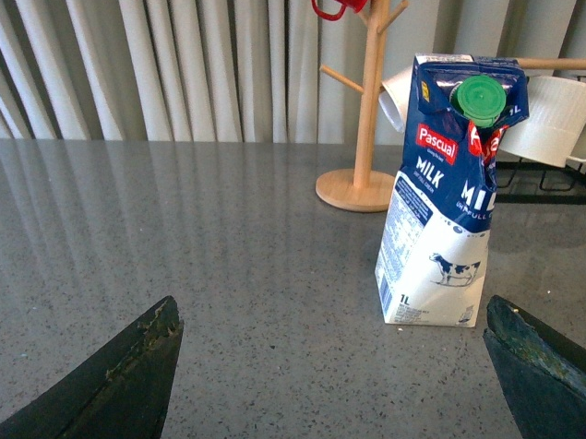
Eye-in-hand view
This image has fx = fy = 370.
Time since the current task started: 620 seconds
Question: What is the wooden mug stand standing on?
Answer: The wooden mug stand is on the grey speckled countertop.

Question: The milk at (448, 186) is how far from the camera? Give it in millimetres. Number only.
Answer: 240

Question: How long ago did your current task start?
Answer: My current task started 620 seconds ago.

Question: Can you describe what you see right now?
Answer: I see a speckled grey countertop with a blue and white carton in front of a wooden stand holding mugs, a pale curtain behind, and my two dark gripper fingers at the bottom.

